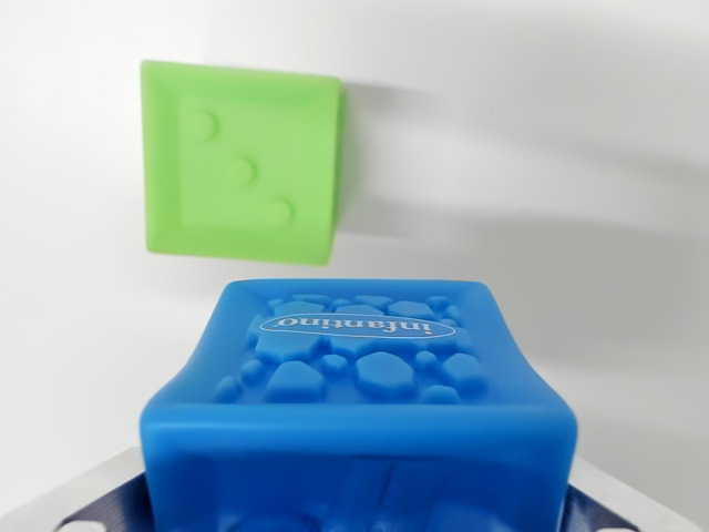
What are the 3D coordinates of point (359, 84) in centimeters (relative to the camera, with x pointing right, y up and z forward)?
(-0.1, 6.6, 20.3)

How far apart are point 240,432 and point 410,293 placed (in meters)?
0.05

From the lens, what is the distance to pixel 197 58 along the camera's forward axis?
0.20 metres

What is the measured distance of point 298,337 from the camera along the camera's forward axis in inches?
3.52

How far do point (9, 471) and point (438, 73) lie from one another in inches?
9.74

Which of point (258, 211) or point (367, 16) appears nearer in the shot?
point (258, 211)

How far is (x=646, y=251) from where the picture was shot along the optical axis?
0.22m

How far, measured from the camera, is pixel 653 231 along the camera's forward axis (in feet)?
0.71

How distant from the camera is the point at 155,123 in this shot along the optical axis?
0.16 meters

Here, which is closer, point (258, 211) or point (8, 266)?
point (258, 211)

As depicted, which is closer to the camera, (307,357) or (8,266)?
(307,357)

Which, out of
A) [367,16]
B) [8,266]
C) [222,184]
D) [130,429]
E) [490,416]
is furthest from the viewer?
[130,429]

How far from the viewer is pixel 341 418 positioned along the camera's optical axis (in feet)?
0.24

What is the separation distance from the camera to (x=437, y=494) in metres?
0.08

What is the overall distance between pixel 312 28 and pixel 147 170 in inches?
3.13

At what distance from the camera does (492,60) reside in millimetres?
200

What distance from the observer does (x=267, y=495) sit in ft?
0.25

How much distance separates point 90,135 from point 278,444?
178 mm

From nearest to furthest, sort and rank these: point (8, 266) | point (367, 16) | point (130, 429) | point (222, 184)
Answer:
point (222, 184) → point (367, 16) → point (8, 266) → point (130, 429)

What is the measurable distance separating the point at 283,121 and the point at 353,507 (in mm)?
111

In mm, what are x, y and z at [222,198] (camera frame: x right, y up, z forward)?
(-41, 20, 165)

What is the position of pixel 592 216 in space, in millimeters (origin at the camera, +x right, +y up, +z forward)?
(88, 20, 216)
